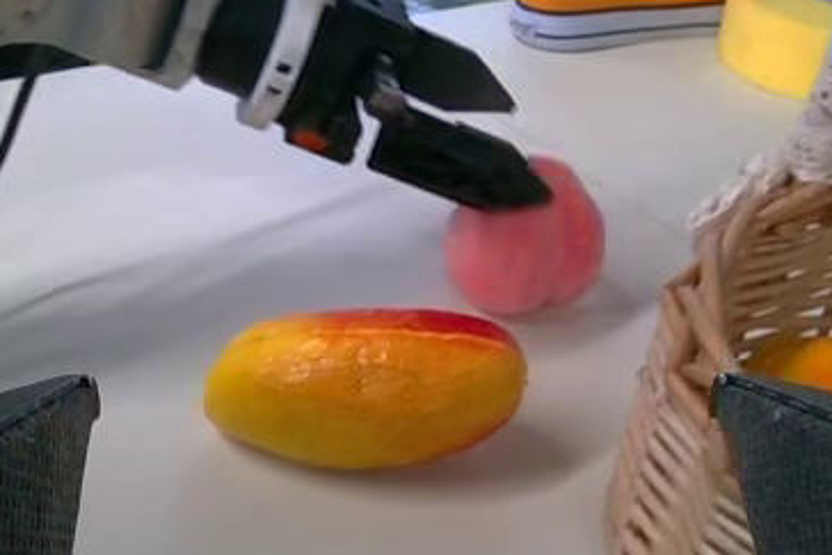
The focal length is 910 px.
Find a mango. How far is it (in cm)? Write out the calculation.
Pixel: (348, 387)
Opposite edges: (206, 389), (522, 389)
Apparent size = 522 - 206 = 316 px
Actual size ≈ 10.2 cm
Distance = focal length * actual size / apparent size = 910 * 10.2 / 316 = 29.4 cm
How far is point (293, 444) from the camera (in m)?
0.292
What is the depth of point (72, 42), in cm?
28.9
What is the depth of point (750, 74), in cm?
61.8
